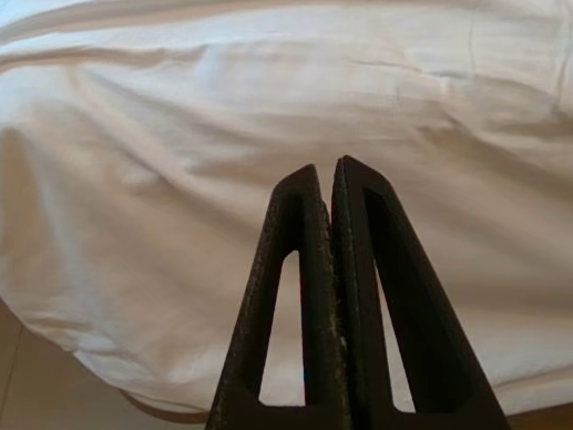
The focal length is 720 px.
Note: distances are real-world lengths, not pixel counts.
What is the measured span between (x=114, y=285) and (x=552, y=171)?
29.0cm

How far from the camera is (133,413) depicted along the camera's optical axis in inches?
35.05

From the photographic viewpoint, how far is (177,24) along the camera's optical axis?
1.439ft

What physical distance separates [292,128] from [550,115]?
0.150m

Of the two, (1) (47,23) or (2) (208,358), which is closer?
(1) (47,23)

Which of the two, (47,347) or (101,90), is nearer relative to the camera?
(101,90)

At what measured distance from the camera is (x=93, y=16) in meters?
0.442

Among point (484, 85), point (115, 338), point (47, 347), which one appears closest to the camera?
point (484, 85)

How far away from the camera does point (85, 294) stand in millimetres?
495

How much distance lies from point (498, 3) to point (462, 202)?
120 millimetres

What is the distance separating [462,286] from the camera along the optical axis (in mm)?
495

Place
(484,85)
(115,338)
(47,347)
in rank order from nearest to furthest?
(484,85)
(115,338)
(47,347)

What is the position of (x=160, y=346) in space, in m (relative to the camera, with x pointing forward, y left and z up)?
(0.509, 0.090, -0.093)

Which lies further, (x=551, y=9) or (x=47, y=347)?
(x=47, y=347)

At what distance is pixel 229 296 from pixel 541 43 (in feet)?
0.827

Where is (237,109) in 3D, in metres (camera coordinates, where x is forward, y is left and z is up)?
(0.429, 0.029, 0.063)

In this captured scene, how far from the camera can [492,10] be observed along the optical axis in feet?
1.417

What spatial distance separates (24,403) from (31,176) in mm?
560

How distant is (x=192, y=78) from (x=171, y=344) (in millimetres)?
191

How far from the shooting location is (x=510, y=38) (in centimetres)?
42.5

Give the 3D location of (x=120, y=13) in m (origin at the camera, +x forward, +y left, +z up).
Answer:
(0.443, 0.103, 0.124)

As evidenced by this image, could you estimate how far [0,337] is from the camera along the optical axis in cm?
98.0

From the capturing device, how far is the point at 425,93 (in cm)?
42.2
